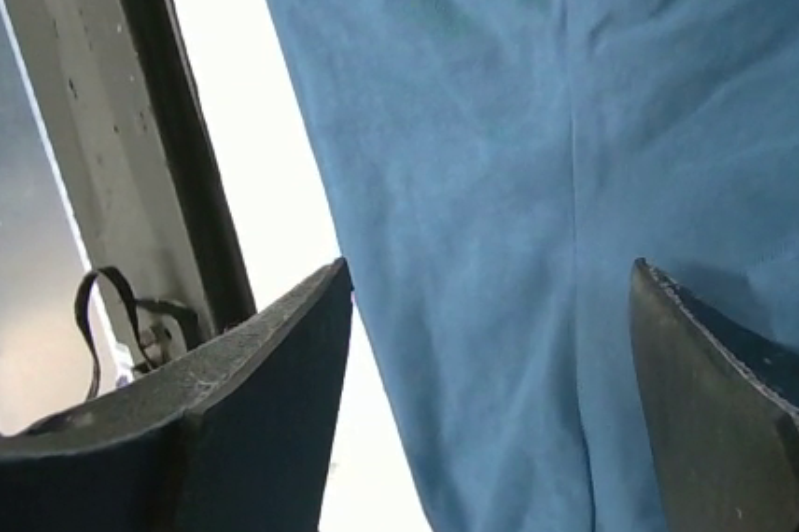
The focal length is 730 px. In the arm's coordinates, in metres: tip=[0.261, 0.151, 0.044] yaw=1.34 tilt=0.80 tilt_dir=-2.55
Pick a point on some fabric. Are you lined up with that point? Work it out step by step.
Fabric: at (730, 10)
Going straight down, the gripper lands at: (568, 240)
Gap right in the picture ~ 0.036 m
Gap up in the picture ~ 0.057 m
Picture right, in the arm's axes = (cos(yaw), sin(yaw)) = (cos(1.34), sin(1.34)) = (0.229, 0.973)
Picture up, in the arm's axes = (-sin(yaw), cos(yaw)) = (-0.973, 0.229)
Move = gap right * picture right + gap up * picture up = 0.036 * (0.229, 0.973) + 0.057 * (-0.973, 0.229) = (-0.047, 0.048) m
New position = tip + move = (0.261, 0.151) + (-0.047, 0.048) = (0.214, 0.199) m
Distance to move = sqrt((-0.047)**2 + 0.048**2) = 0.067 m
Lined up (within 0.02 m)? 0.067 >= 0.02, so no
